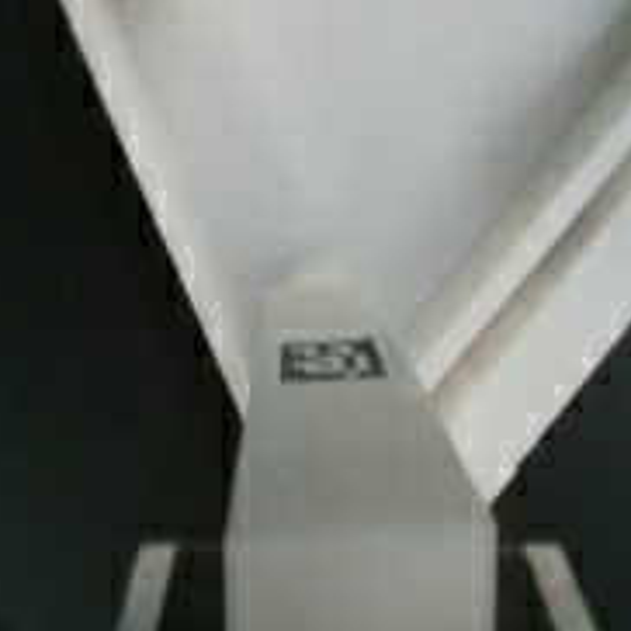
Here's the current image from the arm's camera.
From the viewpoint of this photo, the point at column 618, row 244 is 172 millimeters away.
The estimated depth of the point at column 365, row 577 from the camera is 66 millimeters.
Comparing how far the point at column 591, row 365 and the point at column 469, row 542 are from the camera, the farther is the point at column 591, row 365.
